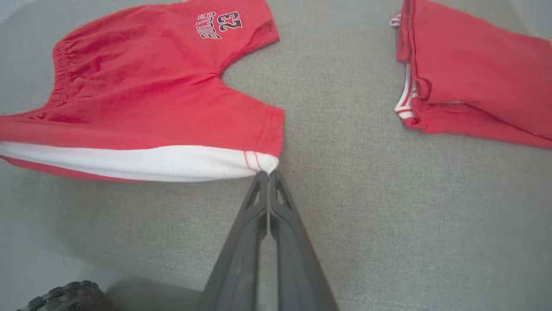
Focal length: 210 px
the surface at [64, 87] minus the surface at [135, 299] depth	6 centimetres
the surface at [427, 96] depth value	20 centimetres
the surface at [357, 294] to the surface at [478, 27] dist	33 centimetres
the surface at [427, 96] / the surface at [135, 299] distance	35 centimetres
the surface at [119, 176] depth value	20 centimetres
